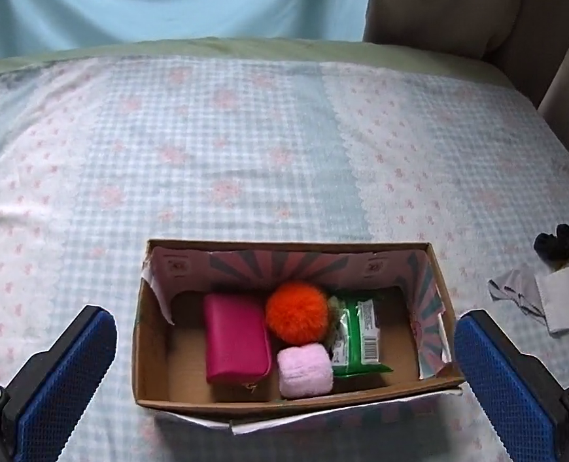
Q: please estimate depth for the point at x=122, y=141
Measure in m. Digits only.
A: 0.61
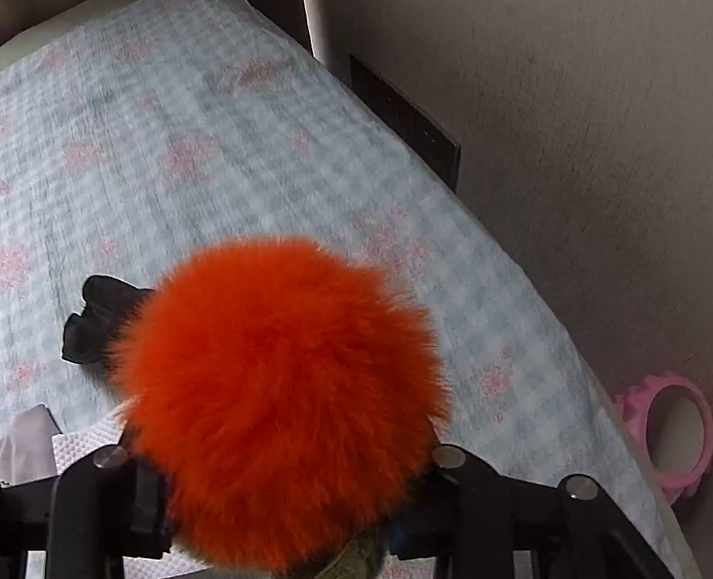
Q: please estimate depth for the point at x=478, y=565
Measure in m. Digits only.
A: 0.06
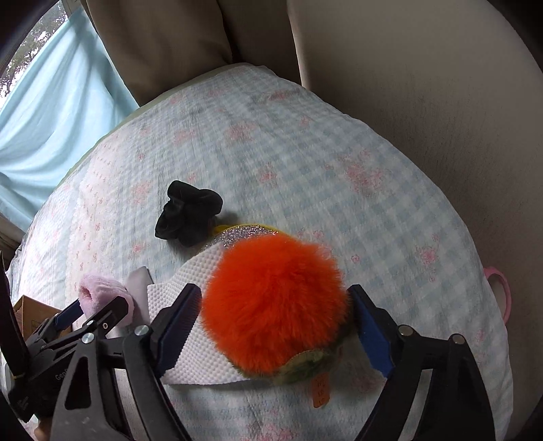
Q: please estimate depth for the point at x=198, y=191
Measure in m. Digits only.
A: 0.17
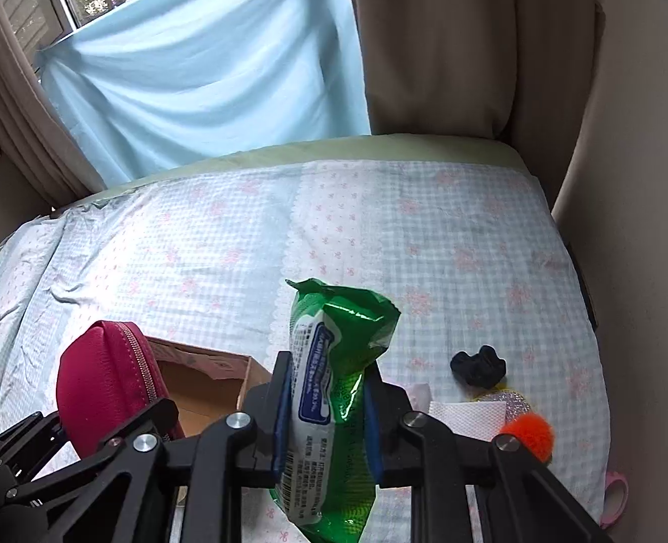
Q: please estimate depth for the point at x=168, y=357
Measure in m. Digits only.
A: 0.44
